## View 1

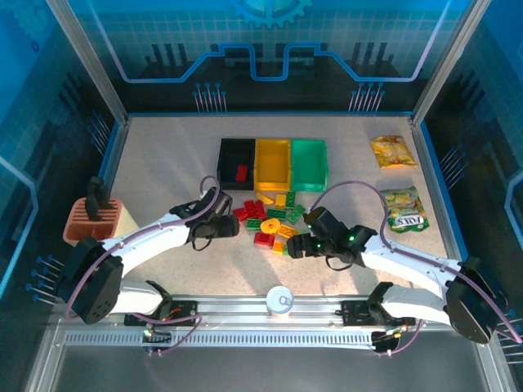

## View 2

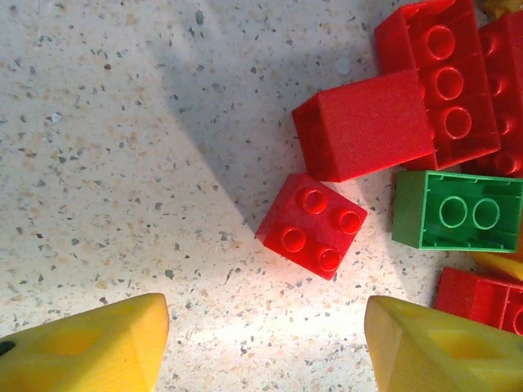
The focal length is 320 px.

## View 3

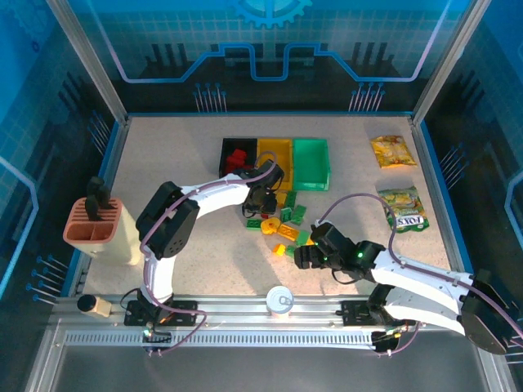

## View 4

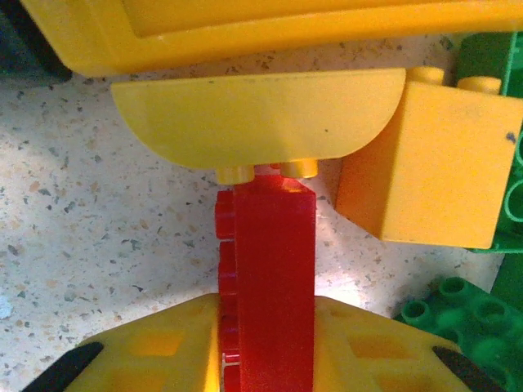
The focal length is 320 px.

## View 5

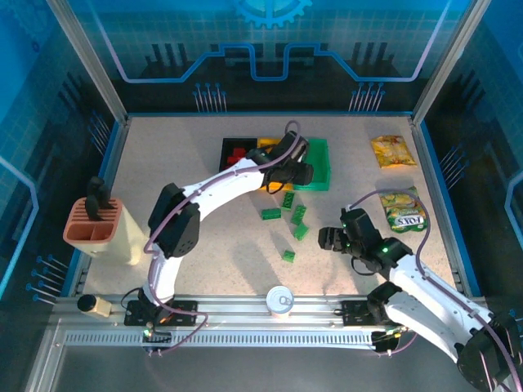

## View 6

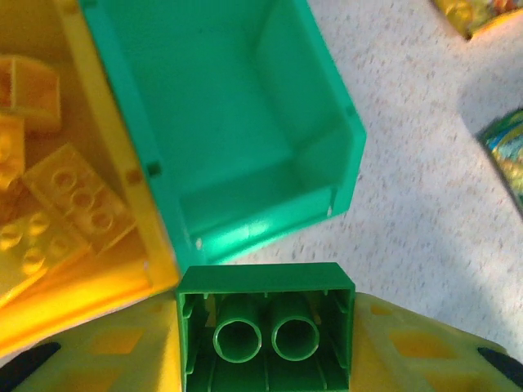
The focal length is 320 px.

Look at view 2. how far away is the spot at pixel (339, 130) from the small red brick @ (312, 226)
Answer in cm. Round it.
4

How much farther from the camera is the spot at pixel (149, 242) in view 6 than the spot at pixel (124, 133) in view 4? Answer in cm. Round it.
6

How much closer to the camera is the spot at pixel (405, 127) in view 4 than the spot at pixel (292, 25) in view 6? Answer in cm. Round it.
12

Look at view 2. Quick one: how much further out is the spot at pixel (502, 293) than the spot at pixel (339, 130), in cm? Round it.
3

